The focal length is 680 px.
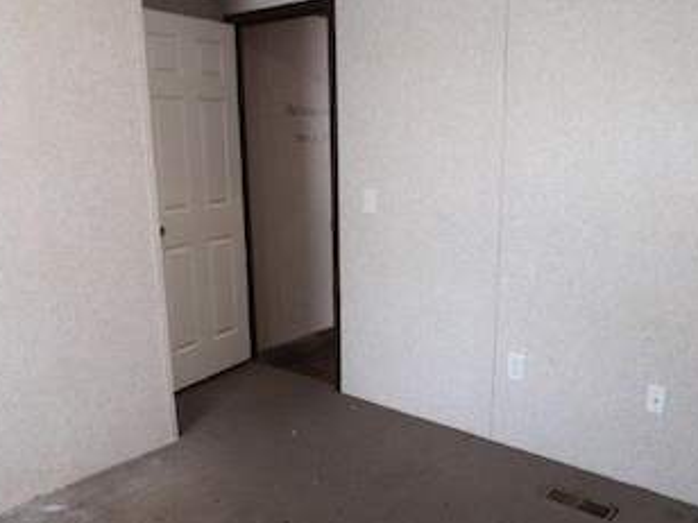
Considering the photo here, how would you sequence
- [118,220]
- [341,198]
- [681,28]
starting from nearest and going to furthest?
[681,28], [118,220], [341,198]

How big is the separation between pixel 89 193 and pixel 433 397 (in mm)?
1841

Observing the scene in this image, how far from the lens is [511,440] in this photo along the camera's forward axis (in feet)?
10.1

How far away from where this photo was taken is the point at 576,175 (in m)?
2.73

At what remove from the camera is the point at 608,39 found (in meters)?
2.59

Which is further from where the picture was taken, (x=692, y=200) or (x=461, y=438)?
(x=461, y=438)

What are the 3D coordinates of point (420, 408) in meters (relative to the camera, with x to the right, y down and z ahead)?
(0.37, 0.75, 3.43)

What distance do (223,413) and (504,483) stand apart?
1509 mm

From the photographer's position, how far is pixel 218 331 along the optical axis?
13.4ft

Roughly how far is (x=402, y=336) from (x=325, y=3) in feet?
5.54

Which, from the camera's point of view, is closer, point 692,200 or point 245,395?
point 692,200

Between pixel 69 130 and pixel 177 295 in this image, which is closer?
pixel 69 130

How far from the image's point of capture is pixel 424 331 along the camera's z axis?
333cm

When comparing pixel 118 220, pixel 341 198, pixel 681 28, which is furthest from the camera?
pixel 341 198

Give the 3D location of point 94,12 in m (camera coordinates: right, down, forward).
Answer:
(-0.99, -0.96, 2.73)

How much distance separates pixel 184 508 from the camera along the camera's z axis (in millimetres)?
2633

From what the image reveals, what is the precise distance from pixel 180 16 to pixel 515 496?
2.82m

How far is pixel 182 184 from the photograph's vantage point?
3.73 metres

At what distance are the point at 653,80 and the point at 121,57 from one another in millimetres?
2067

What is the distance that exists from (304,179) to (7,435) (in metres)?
2.44

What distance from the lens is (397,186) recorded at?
130 inches

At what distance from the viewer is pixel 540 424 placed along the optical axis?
298 centimetres

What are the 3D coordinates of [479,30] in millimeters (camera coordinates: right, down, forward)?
(554, -970, 2920)
